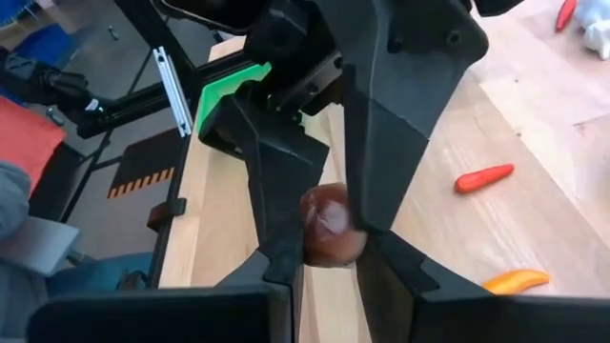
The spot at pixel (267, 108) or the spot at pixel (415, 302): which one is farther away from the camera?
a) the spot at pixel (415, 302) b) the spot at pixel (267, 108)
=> b
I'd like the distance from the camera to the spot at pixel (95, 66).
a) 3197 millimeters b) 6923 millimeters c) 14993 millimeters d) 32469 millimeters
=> a
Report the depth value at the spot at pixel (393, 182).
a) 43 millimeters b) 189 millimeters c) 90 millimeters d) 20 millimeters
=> c
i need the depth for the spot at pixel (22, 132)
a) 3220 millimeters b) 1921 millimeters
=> b
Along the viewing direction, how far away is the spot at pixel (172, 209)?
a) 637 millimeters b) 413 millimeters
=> b
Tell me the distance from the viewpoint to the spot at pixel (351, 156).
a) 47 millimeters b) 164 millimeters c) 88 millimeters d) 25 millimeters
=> c
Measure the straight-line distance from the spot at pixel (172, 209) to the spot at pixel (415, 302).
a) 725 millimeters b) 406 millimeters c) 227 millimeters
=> b
